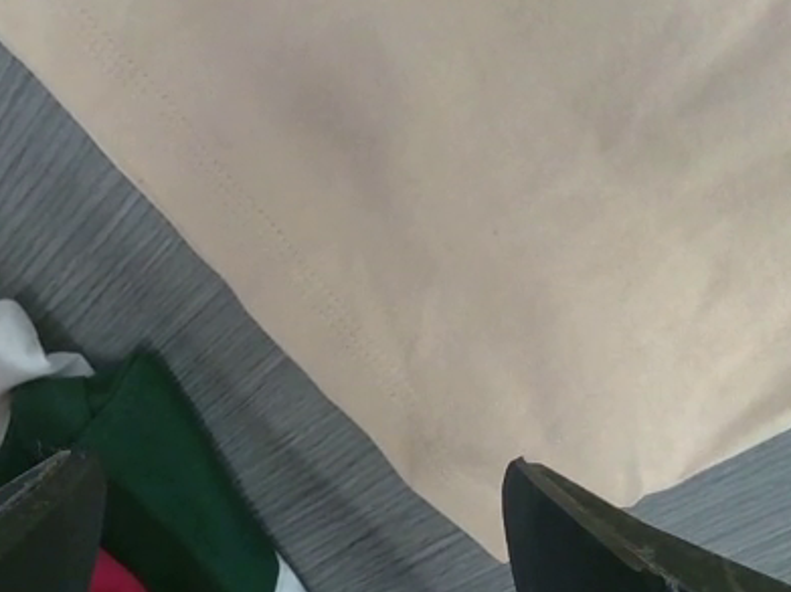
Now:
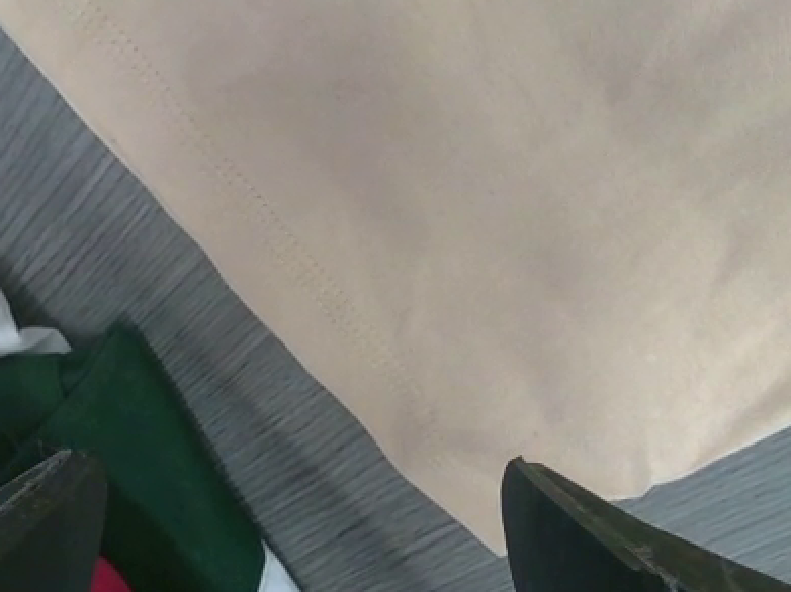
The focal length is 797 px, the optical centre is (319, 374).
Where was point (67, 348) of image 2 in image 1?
[91, 372]
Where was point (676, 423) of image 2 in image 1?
[665, 438]
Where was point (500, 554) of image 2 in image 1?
[503, 560]
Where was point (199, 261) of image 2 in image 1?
[219, 290]
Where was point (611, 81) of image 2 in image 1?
[603, 132]
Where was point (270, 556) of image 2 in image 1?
[283, 567]
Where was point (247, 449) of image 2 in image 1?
[262, 465]
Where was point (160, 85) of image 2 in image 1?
[186, 130]
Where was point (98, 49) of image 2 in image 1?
[127, 96]
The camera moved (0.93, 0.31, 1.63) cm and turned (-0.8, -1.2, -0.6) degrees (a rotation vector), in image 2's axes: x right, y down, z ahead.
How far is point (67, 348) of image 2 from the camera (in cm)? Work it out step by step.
Match in image 1: (91, 372)
Lens distortion: small
Corrected for the turn = (91, 372) rotated by (0.8, 1.2, 0.6) degrees = (109, 359)
Shift in x = 109 − 67 = 42 px
Pixels from centre = 109 − 319 = -210 px
Depth = (focal length × move right − pixels from centre × move ahead) / shift = (797 × 0.93 − (-210) × 1.63) / 42 = (741.21 − (-342.3)) / 42 = 1083.51 / 42 = 25.8 cm
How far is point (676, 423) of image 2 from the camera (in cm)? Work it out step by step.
Match in image 1: (665, 438)
Lens distortion: small
Corrected for the turn = (665, 438) rotated by (0.8, 1.2, 0.6) degrees = (684, 431)
Shift in x = 684 − 676 = 8 px, too small to triangulate
Depth ≈ 19.5 cm
